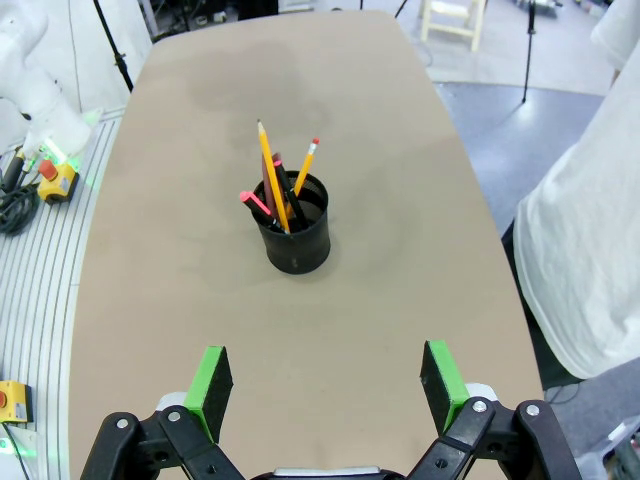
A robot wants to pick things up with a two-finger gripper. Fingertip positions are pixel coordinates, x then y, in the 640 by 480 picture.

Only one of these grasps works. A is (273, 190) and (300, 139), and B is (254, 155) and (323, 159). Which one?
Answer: B

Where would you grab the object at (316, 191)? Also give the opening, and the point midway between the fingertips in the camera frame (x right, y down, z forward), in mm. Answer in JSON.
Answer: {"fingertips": [[247, 159], [319, 174]], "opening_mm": 81, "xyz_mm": [-39, -86, 367]}

